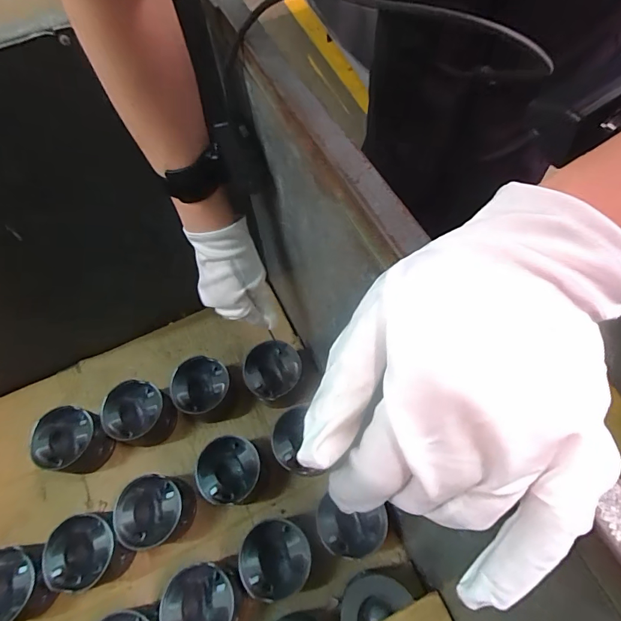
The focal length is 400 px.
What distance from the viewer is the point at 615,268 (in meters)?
0.147

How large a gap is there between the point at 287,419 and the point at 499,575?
0.429 meters

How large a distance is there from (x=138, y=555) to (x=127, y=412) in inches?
7.59

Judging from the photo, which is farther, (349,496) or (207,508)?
(207,508)

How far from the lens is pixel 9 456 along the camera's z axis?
1.990ft

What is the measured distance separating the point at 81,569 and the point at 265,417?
0.983ft

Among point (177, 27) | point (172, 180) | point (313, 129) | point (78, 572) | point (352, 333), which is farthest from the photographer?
point (78, 572)

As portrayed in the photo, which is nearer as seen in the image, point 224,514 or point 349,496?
point 349,496

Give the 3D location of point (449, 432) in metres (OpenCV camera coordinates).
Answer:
(0.048, 0.042, 0.137)

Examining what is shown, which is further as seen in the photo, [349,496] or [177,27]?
[177,27]

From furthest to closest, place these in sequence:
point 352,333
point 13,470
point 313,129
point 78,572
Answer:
point 13,470
point 78,572
point 313,129
point 352,333

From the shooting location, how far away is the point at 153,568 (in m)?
0.537

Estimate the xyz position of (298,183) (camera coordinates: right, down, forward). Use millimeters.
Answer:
(-10, -100, 313)

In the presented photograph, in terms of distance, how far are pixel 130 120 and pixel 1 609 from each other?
0.591 m

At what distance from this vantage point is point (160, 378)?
2.212ft

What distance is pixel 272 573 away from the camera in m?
0.490

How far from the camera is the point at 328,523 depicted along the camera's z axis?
493mm

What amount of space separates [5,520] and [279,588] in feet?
1.334

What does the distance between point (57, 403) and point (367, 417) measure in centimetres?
66.4

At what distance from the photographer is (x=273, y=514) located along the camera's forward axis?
1.866ft

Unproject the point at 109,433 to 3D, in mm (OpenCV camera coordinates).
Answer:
(-285, 174, 563)

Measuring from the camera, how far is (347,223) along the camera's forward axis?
0.251m

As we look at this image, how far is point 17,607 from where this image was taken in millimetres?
495
